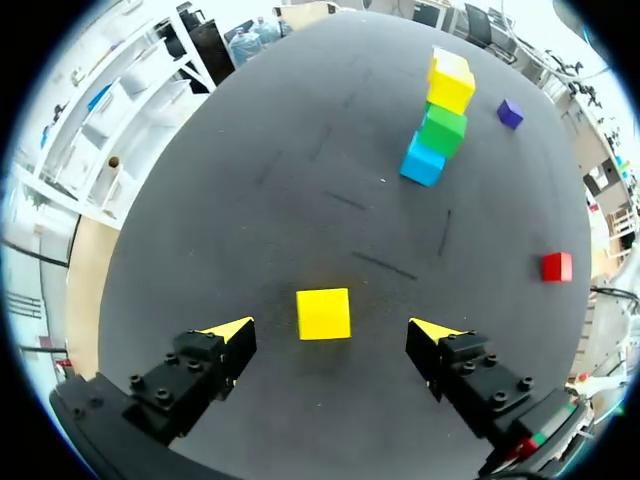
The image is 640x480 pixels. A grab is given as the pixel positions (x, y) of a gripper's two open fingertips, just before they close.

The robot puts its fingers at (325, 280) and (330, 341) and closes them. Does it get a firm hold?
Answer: Yes

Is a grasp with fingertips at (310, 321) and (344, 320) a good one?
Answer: No

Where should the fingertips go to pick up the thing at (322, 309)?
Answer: [[288, 312], [363, 310]]

